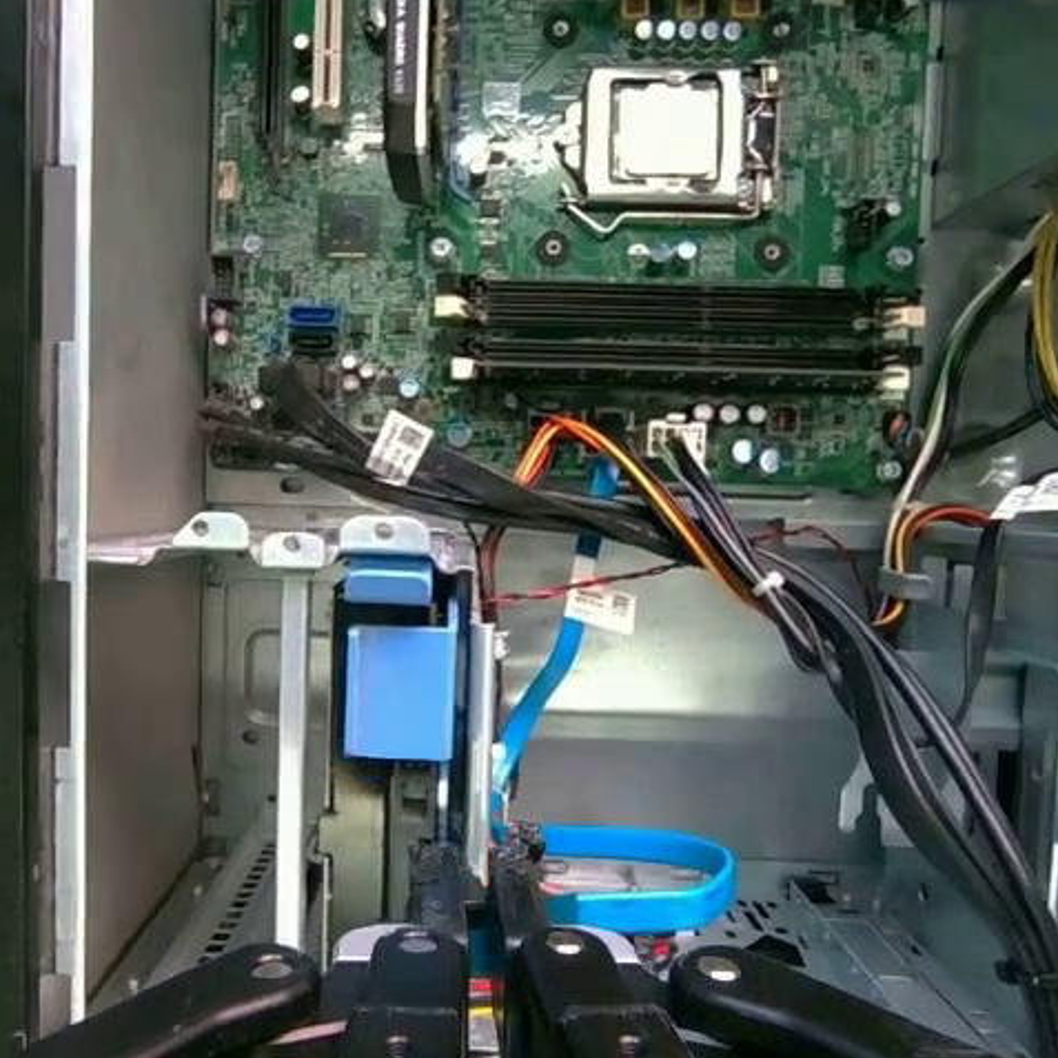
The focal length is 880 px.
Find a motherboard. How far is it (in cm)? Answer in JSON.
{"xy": [622, 211], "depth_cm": 30.1}
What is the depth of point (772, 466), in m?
0.297
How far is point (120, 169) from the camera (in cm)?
23.2
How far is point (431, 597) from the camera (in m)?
0.182
